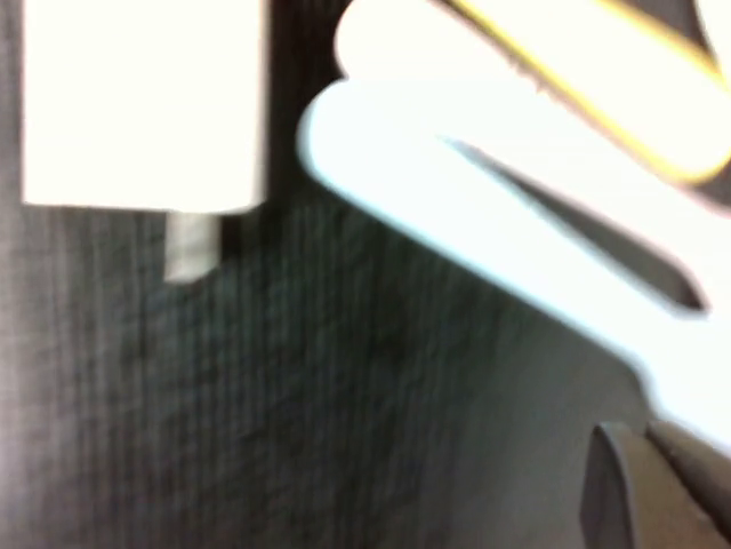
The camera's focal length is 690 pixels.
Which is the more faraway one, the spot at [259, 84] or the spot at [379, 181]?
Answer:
spot at [379, 181]
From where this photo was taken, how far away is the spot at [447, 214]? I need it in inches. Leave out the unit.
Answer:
7
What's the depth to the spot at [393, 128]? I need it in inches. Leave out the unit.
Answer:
7
